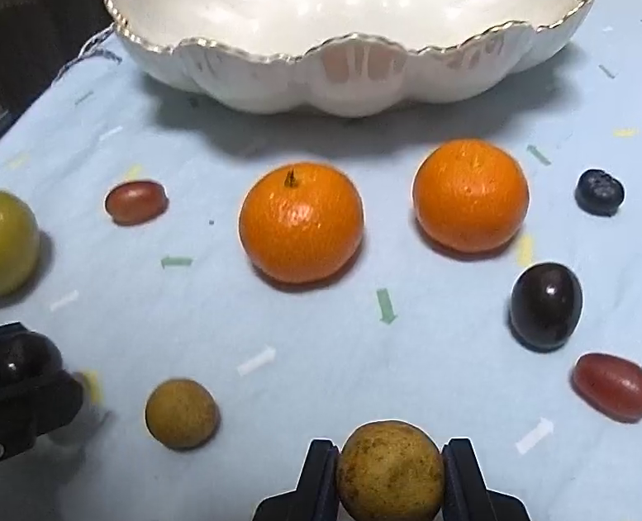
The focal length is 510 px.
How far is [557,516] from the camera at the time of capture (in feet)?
0.40

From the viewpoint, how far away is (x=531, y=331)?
155mm

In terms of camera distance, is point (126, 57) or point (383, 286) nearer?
point (383, 286)

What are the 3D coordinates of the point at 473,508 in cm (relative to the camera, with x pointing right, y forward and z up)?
(2.6, 7.9, -4.4)

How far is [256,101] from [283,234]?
8.0cm

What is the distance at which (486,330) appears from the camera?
0.551 ft

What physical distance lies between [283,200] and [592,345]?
119 mm

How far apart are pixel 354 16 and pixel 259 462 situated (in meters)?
0.29

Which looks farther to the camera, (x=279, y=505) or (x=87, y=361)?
(x=87, y=361)

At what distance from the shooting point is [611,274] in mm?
174

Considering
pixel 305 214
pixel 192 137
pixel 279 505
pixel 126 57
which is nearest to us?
pixel 279 505

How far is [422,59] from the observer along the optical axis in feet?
0.61

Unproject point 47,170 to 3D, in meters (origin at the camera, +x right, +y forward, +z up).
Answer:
(-0.162, 0.265, 0.056)

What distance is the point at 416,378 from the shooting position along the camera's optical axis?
0.526 ft

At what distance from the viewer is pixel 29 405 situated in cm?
12.6

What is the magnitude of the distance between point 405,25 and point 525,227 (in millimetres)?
183

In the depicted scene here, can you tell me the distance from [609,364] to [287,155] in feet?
0.55

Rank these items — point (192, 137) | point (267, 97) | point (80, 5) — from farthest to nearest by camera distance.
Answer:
point (80, 5) → point (192, 137) → point (267, 97)

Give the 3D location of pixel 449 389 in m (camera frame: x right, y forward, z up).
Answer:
(0.041, 0.156, -0.041)

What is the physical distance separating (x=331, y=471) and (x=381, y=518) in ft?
0.05

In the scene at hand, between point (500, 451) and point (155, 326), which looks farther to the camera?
point (155, 326)

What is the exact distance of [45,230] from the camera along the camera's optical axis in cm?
23.3

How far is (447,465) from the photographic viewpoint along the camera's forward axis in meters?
0.10
